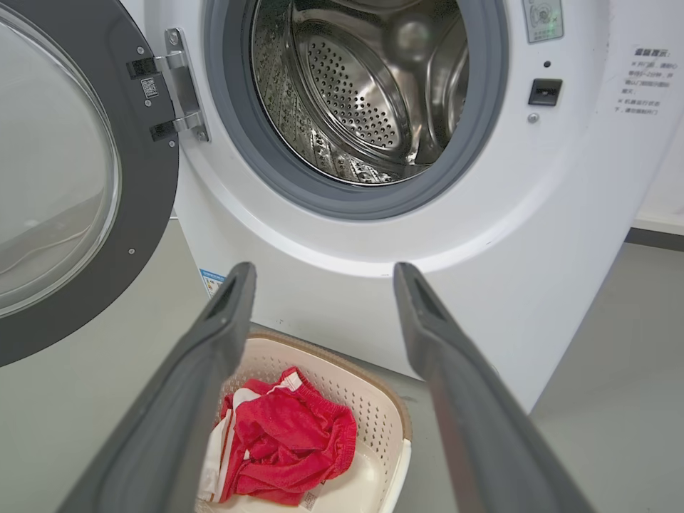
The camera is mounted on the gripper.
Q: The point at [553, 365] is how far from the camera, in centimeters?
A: About 47 cm from the camera.
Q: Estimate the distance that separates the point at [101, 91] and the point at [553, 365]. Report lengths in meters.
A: About 0.64 m, straight-line.
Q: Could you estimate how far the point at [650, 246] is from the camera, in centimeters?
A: Somewhere near 90 cm.
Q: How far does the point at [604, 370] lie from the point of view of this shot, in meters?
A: 0.64 m.
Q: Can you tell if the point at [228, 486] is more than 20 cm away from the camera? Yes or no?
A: yes
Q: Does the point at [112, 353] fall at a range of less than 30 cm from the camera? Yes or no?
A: no
